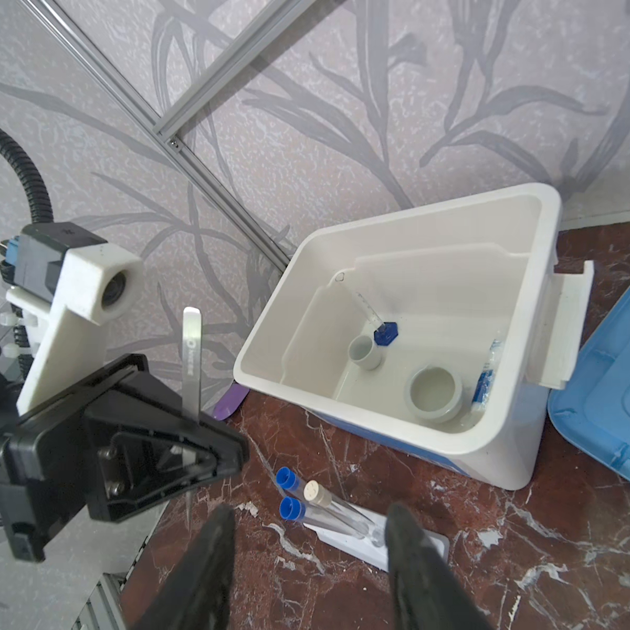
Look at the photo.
Query: Ignoring the half of the frame that the metal tweezers at (x=190, y=354) is in, which half remains to look at, left or right?
Result: right
Query: Turned upside down by a half turn, would the image show the metal tweezers at (x=190, y=354) in its left half?
Result: no
